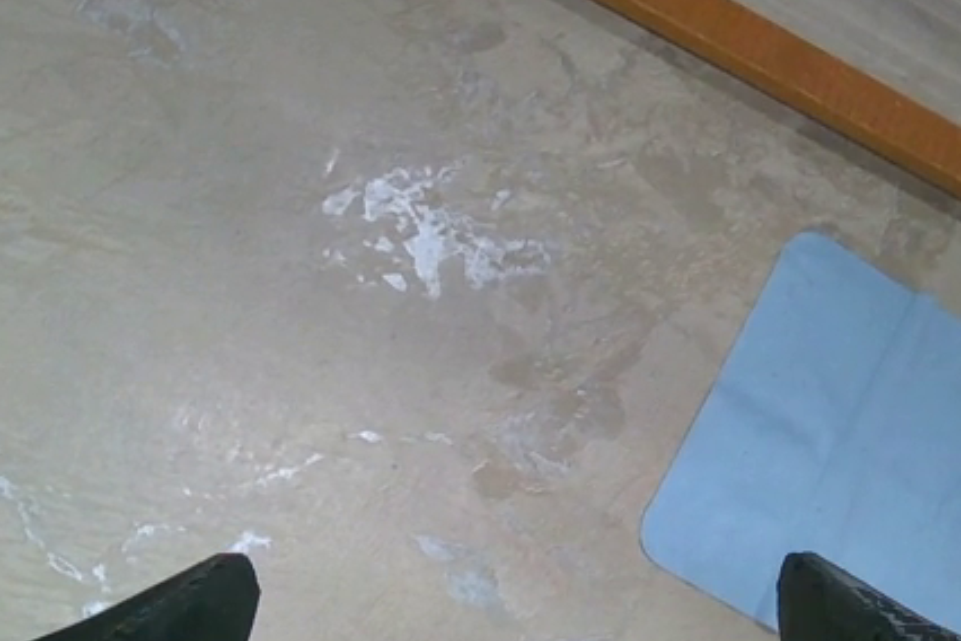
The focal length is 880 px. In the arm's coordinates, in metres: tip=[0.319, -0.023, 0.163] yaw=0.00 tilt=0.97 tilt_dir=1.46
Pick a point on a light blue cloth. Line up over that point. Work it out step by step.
Light blue cloth: pixel (869, 434)
Going straight down, the gripper lands at: (458, 558)
Error right in the image ≈ 0.148 m
Error up in the image ≈ 0.044 m
Image right, in the arm's axes = (cos(yaw), sin(yaw)) = (cos(0.00), sin(0.00)) = (1.000, 0.000)
Image up, in the arm's axes = (-sin(yaw), cos(yaw)) = (0.000, 1.000)
Move = error right * image right + error up * image up = 0.148 * (1.000, 0.000) + 0.044 * (0.000, 1.000) = (0.148, 0.044) m
Target = tip + move = (0.319, -0.023) + (0.148, 0.044) = (0.467, 0.021) m
Length of the move = sqrt(0.148^2 + 0.044^2) = 0.154 m
Already lined up (within 0.02 m)? 0.154 >= 0.02, so no
